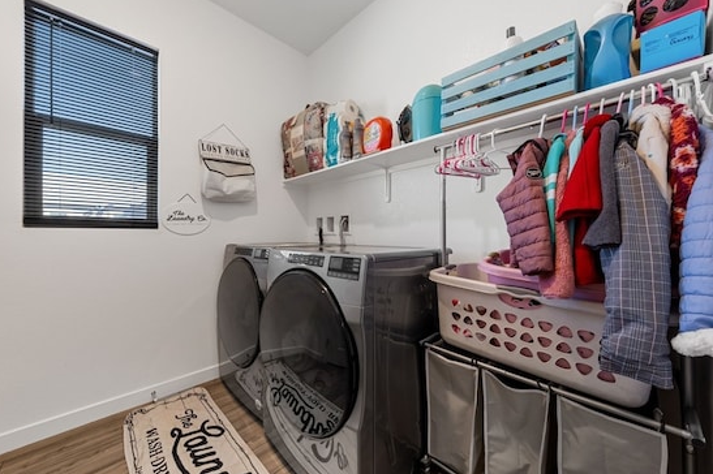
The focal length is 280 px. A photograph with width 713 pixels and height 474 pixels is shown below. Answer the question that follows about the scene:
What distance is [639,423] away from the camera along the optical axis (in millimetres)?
779

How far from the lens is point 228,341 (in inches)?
68.9

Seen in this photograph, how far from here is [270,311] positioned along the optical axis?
127cm

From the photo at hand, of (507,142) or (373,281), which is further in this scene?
(507,142)

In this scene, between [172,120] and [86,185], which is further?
[172,120]

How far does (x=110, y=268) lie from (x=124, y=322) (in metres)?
0.33

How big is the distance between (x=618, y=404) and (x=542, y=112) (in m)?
0.96

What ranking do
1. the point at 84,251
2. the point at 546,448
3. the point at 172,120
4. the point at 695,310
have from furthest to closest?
the point at 172,120 > the point at 84,251 > the point at 546,448 > the point at 695,310

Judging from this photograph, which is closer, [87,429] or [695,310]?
[695,310]

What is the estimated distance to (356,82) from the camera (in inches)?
84.0

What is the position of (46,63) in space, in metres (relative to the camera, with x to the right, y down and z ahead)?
(-1.63, -0.91, 1.37)

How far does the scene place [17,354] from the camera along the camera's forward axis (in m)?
1.26

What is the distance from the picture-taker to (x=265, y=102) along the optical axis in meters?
2.24

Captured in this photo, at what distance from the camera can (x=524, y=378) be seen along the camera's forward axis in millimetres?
954

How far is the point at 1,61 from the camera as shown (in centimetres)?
123

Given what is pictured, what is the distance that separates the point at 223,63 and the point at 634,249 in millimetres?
2451

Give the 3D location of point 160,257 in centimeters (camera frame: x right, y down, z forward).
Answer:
(-125, 13, 170)

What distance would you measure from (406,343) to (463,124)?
944mm

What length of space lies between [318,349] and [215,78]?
2.01m

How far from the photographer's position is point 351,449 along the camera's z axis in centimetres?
97

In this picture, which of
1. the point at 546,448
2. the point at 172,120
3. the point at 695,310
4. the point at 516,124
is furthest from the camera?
the point at 172,120

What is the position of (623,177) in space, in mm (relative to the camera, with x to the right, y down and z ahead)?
(593, -131, 681)

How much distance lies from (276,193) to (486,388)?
1922 mm
